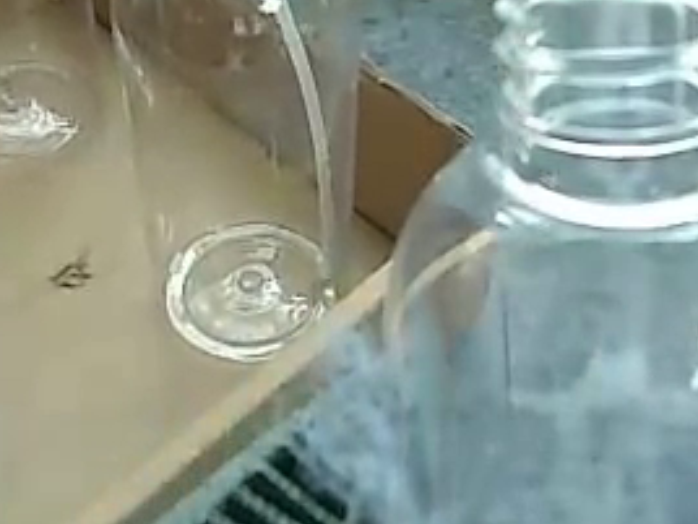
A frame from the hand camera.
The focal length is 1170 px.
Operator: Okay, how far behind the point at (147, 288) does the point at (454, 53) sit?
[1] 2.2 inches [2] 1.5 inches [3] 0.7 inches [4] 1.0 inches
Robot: 1
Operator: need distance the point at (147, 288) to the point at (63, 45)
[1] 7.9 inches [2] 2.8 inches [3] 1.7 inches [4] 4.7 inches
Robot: 2
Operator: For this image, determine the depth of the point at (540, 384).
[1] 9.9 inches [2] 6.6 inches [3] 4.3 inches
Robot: 3
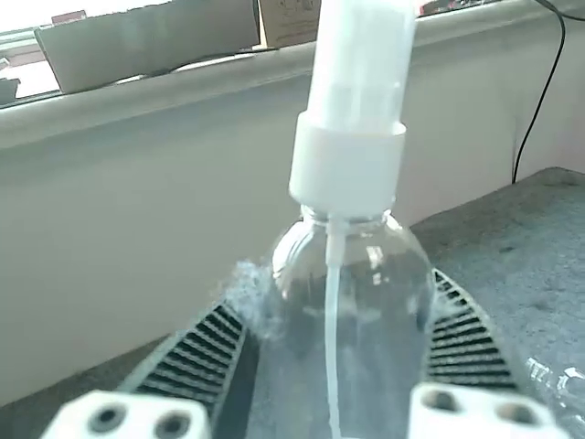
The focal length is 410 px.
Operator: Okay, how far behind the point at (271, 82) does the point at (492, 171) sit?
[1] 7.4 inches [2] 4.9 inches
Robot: 1
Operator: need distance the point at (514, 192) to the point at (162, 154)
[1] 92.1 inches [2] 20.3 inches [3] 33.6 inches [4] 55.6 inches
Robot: 2
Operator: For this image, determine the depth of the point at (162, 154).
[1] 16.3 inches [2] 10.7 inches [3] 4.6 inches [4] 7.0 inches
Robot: 1
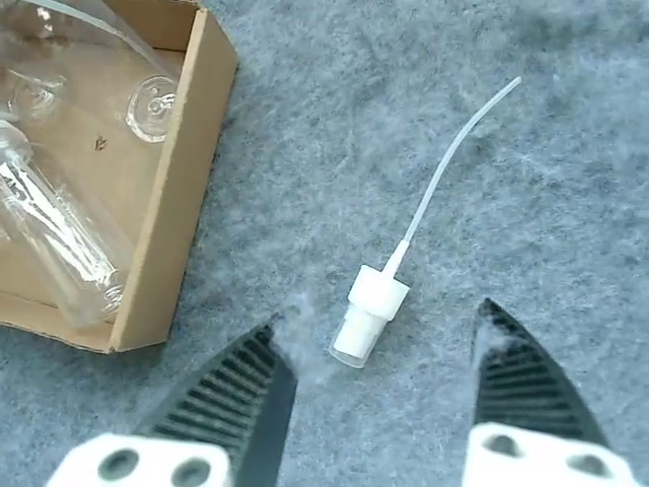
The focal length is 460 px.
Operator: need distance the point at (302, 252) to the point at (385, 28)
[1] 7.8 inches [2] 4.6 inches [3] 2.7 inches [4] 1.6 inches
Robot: 2
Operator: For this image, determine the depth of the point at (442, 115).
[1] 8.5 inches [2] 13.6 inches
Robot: 1
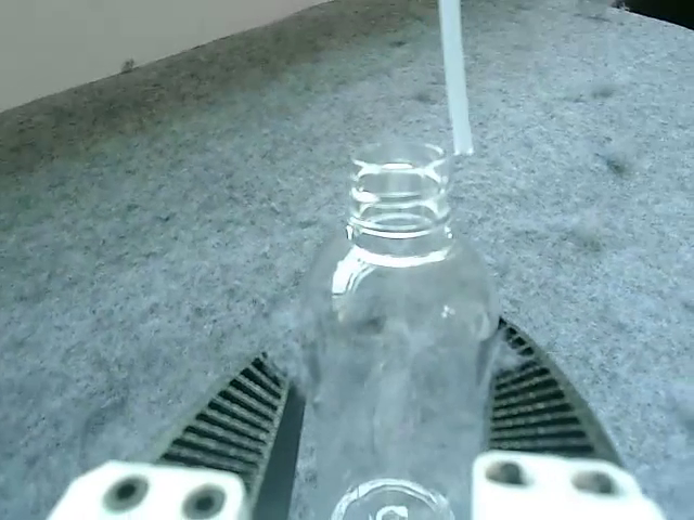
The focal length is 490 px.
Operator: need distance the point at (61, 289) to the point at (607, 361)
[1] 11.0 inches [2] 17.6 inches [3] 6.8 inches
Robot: 1
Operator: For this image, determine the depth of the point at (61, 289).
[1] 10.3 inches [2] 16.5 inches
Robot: 1
